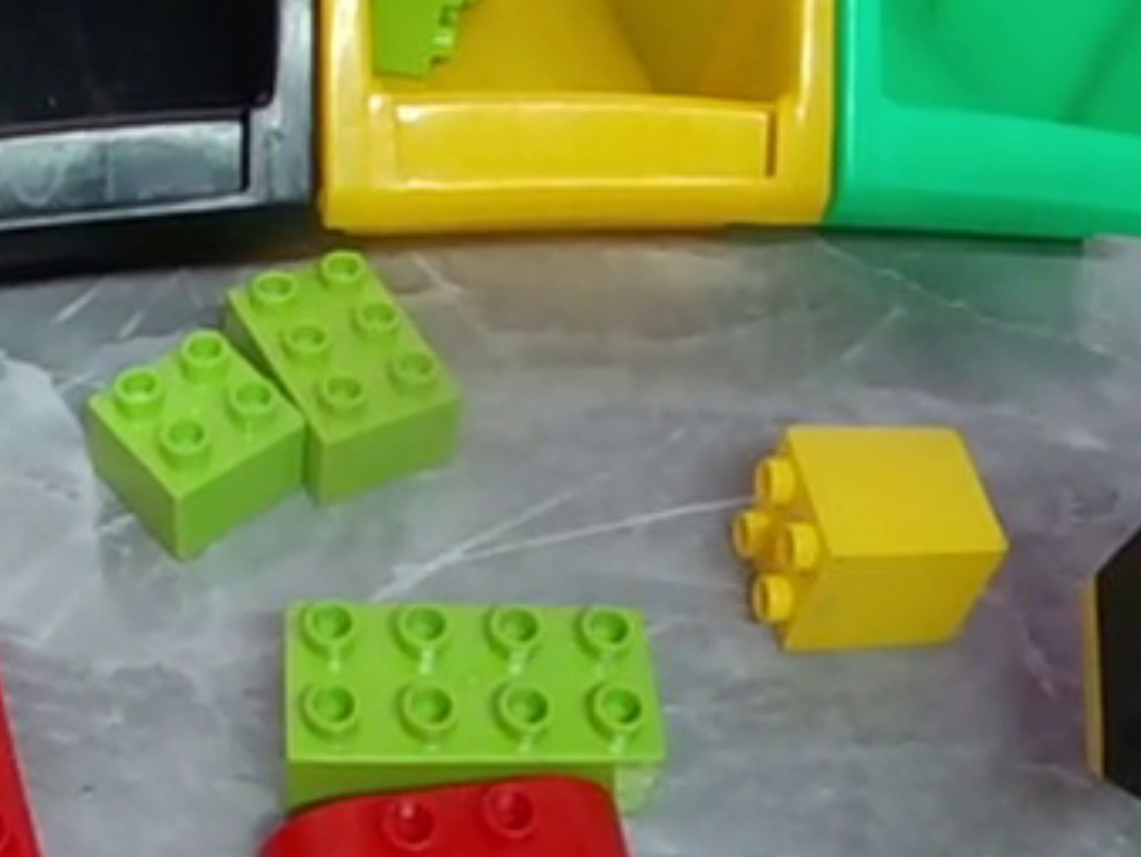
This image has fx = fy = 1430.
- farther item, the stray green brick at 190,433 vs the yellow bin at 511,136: yellow bin
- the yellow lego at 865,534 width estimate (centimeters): 5.3
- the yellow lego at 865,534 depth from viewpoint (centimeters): 26.3
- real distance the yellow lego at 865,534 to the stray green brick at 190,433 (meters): 0.127
